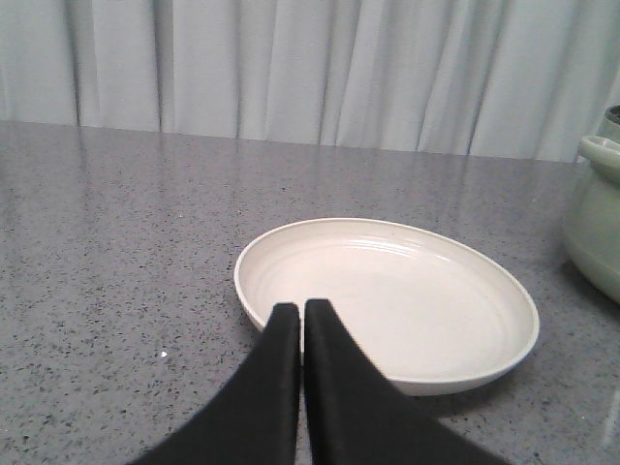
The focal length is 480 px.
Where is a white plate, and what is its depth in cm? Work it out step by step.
Position in the image: (440, 317)
Edge pixels: (253, 240), (523, 357)
Apparent span = sqrt((523 - 253)**2 + (357 - 240)**2) = 294 px
Physical span ~ 19.3 cm
Distance = focal length * physical span / apparent span = 480 * 19.3 / 294 = 31.5 cm
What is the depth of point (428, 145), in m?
0.77
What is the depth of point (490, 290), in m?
0.34
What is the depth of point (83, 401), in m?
0.24
